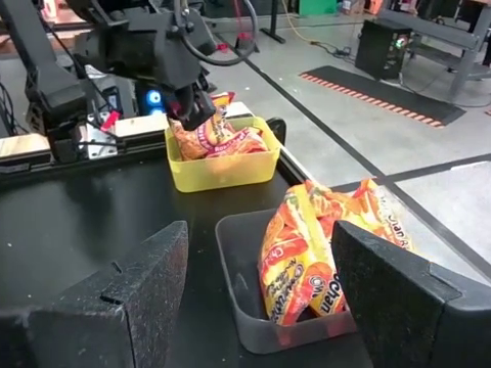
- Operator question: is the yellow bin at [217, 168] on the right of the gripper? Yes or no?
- No.
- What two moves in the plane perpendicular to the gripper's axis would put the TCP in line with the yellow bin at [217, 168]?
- 4.0 centimeters left; 10.9 centimeters down.
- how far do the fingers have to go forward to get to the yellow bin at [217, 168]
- Roughly 40.1 centimeters.
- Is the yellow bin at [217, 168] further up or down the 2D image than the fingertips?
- Up.
